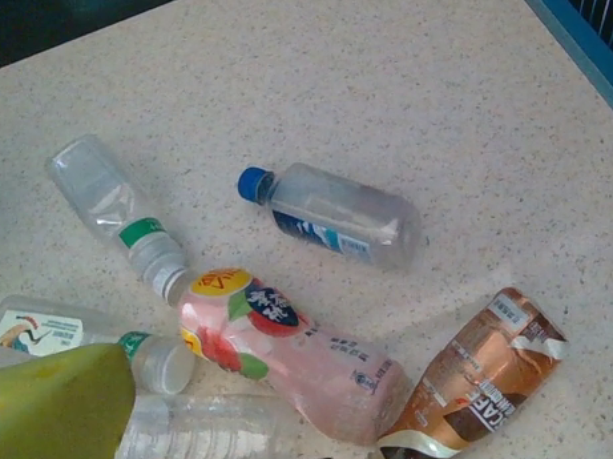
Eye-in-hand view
If this photo were mirrored by mistake, on which side of the blue-capped bottle near <368, 224> would the white-labelled bottle near <35, 326> appear, right or left? right
If the wrist camera rolled 180 degrees about its lens axis, on which side of the blue-capped bottle near <368, 224> would the pink bottle near <242, 326> appear, left or right? right
Putting the white-labelled bottle near <35, 326> and the pink bottle near <242, 326> in a lunchbox without changing their sideways order in the image, on which side does the pink bottle near <242, 326> end up: left or right? right
